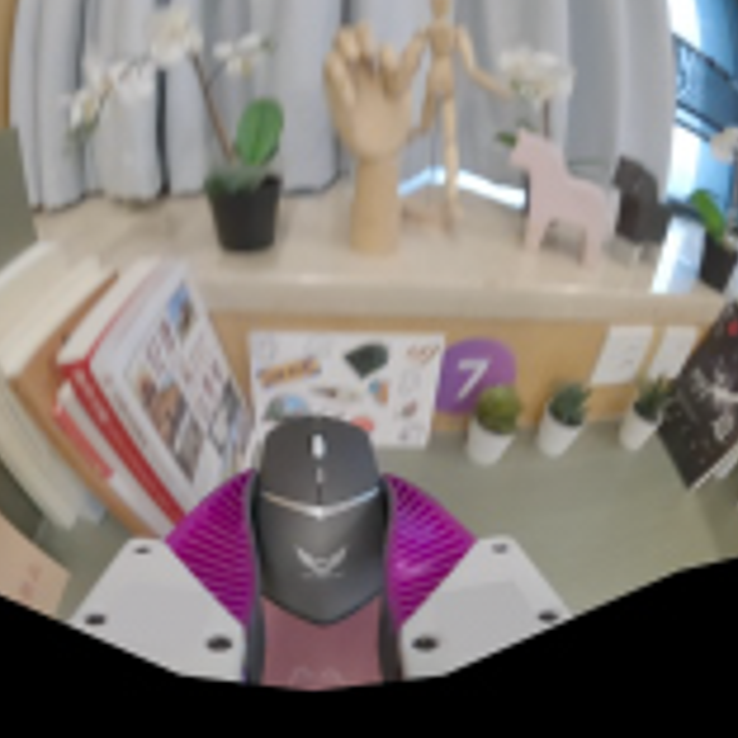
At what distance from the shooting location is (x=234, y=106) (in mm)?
574

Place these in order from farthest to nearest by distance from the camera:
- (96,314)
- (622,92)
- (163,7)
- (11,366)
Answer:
(622,92) → (163,7) → (96,314) → (11,366)

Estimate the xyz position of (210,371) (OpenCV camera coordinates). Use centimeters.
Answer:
(-16.1, 0.5, 40.3)

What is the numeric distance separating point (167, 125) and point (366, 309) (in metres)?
0.47

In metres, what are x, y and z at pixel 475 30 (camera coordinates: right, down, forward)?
(0.235, -0.627, 0.573)

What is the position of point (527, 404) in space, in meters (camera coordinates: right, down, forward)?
(0.212, 0.051, 0.524)

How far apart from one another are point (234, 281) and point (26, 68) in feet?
2.06

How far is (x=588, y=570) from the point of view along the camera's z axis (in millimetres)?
376

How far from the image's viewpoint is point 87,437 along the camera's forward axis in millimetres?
280

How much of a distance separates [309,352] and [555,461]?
1.158 feet

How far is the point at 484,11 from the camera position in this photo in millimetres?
527

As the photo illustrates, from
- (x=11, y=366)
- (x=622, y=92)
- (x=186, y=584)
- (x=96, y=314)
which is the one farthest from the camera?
(x=622, y=92)

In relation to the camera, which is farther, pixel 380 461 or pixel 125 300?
pixel 380 461

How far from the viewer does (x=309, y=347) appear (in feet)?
1.45

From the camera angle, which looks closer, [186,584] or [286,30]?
[186,584]

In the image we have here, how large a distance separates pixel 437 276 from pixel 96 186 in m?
0.68

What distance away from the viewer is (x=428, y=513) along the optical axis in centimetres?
12.0

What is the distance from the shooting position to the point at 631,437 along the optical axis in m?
0.51

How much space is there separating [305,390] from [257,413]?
0.223 ft

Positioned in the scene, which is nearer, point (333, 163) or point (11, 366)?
point (11, 366)

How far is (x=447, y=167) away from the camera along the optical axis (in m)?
0.45

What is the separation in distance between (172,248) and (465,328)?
35.6 centimetres

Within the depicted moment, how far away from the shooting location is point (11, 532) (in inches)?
9.89
